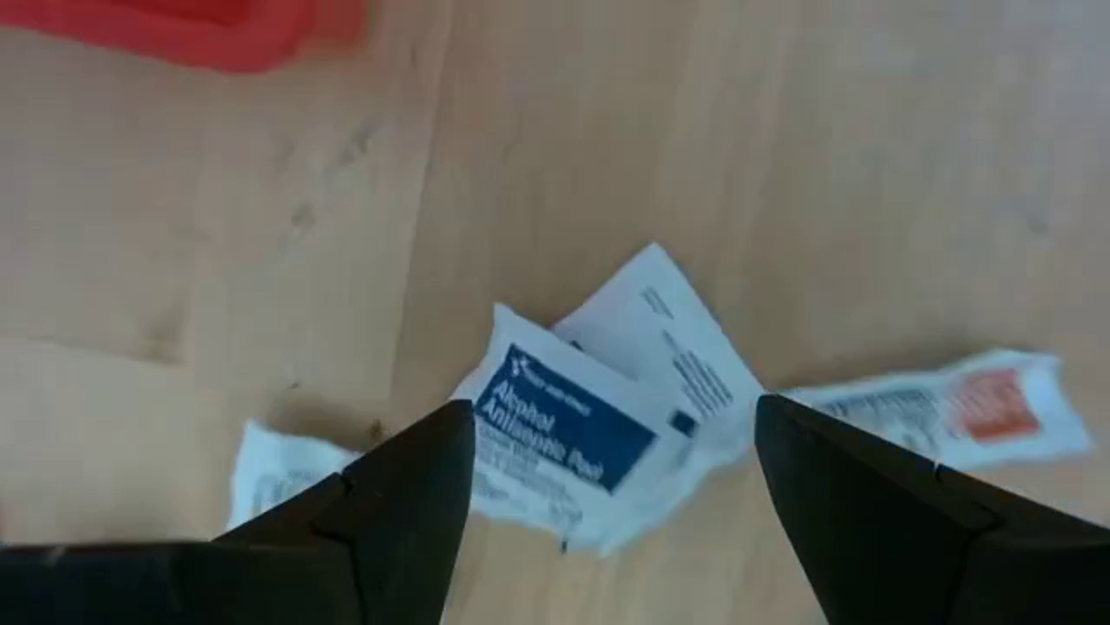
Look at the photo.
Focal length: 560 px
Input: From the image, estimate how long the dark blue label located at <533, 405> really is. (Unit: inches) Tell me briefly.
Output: Measured along its longest side, the dark blue label located at <533, 405> is about 1.4 inches.
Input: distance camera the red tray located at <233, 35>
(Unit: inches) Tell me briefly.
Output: Along the camera's viewing axis, the red tray located at <233, 35> is 2.3 inches out.
